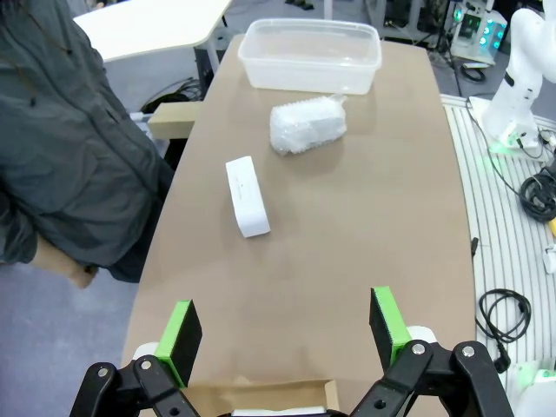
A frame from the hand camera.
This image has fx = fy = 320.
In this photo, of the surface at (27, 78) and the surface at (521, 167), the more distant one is the surface at (521, 167).
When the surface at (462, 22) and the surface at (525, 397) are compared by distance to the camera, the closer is the surface at (525, 397).
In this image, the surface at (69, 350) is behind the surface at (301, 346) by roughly 86.0 centimetres.
